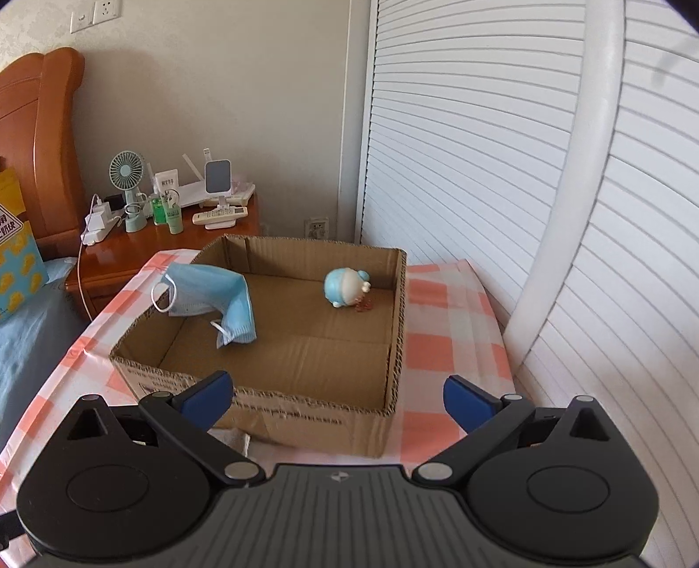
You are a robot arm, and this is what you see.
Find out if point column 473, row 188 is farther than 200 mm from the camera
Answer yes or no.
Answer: yes
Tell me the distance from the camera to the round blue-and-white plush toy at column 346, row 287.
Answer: roughly 387 mm
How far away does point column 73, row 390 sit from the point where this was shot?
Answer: roughly 276 mm
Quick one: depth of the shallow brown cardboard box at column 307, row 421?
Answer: roughly 230 mm
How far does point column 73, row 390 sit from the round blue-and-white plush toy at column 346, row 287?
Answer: roughly 368 mm
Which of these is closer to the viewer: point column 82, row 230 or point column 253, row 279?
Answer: point column 253, row 279
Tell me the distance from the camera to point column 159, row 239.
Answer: roughly 692 mm
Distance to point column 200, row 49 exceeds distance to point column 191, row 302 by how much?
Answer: roughly 354 mm
